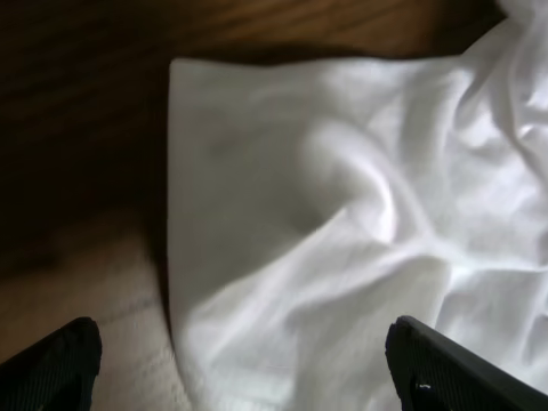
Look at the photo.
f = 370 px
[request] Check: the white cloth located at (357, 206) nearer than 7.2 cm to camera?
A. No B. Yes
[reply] A
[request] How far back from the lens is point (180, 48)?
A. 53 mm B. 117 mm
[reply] B
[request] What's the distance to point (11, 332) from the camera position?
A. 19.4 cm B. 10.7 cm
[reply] B
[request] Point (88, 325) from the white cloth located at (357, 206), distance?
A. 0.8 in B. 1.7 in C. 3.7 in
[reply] C
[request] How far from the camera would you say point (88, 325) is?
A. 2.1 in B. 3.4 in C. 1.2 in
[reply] B
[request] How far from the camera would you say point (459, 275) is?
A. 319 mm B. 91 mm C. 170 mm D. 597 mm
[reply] C
